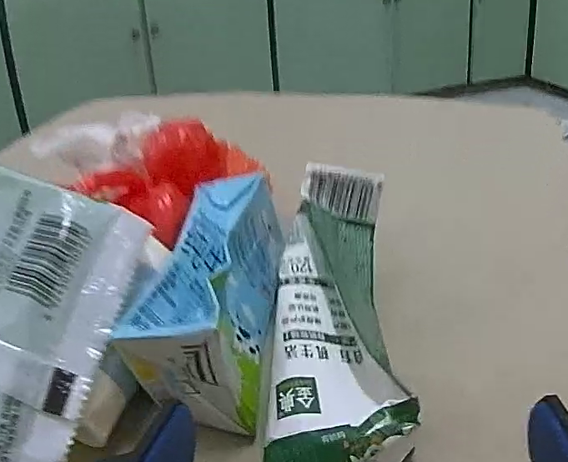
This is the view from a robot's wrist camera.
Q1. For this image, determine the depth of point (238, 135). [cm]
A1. 43 cm

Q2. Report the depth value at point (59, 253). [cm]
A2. 15 cm

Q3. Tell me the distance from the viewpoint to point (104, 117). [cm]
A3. 55 cm

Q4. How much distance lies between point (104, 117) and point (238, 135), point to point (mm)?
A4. 208 mm

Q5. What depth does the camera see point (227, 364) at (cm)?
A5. 16 cm

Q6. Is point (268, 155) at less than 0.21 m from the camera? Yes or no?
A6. No

